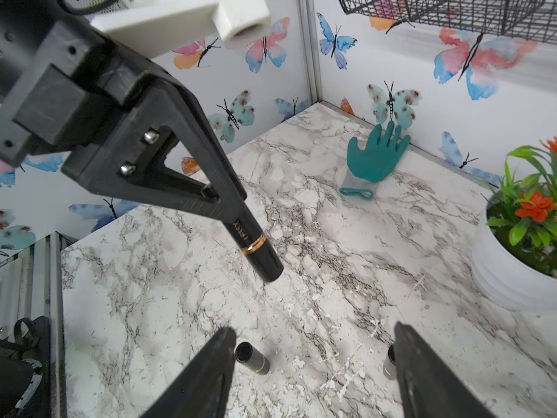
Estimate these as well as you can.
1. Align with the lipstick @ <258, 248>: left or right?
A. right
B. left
B
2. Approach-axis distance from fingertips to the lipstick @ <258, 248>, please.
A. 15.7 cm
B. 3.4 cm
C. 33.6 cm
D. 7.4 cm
D
